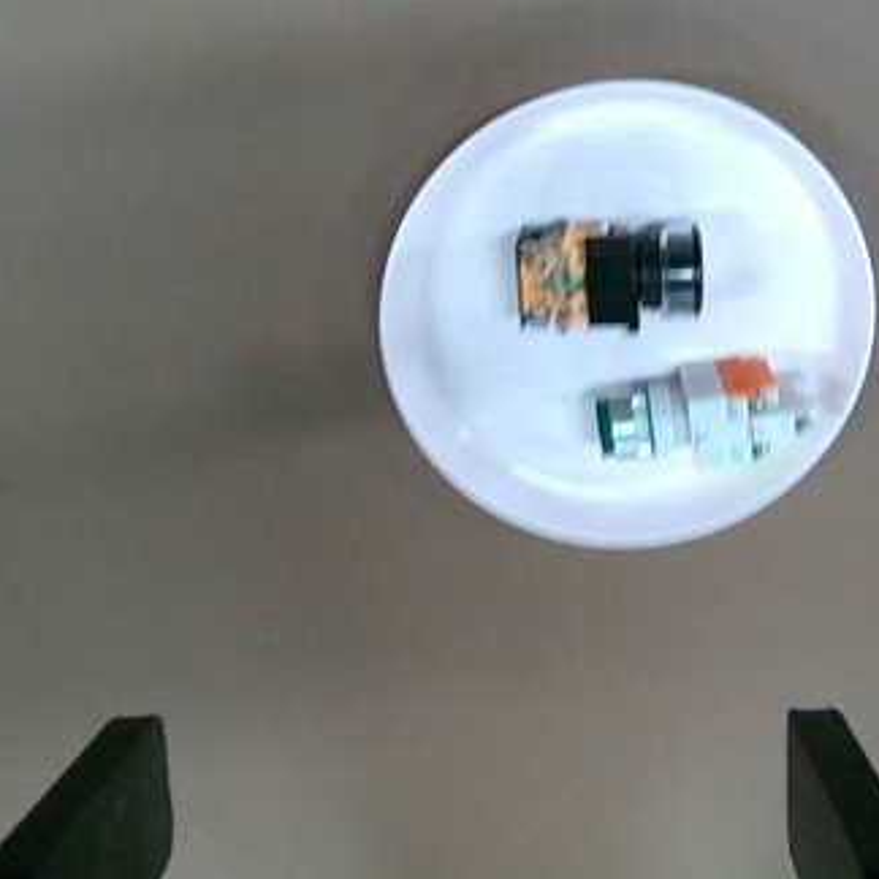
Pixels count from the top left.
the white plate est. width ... 18.8 centimetres
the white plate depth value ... 42.0 centimetres
